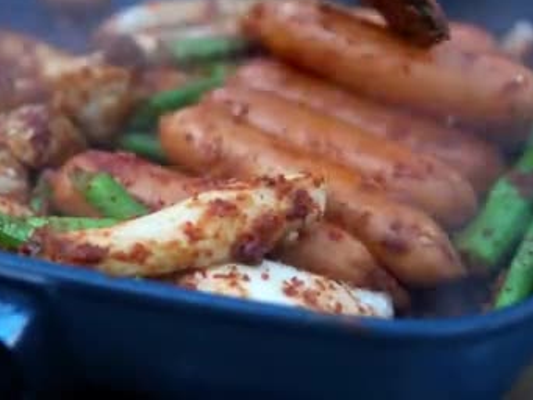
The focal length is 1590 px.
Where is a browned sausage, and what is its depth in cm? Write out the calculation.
Position in the image: (347, 191)
Edge pixels: (166, 116), (463, 269)
Apparent size = √((463 − 166)² + (269 − 116)²) = 334 px
Actual size ≈ 11.1 cm
Distance = focal length × actual size ÷ apparent size = 1590 × 11.1 ÷ 334 = 52.8 cm
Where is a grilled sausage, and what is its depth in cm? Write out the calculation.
Position in the image: (177, 188)
Edge pixels: (67, 163), (405, 294)
Apparent size = √((405 − 67)² + (294 − 163)²) = 362 px
Actual size ≈ 11.6 cm
Distance = focal length × actual size ÷ apparent size = 1590 × 11.6 ÷ 362 = 51.0 cm
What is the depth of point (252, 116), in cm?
57.4
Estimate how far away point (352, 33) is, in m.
0.593
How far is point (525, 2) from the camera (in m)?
0.706
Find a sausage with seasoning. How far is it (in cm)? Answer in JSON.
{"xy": [400, 67], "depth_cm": 57.5}
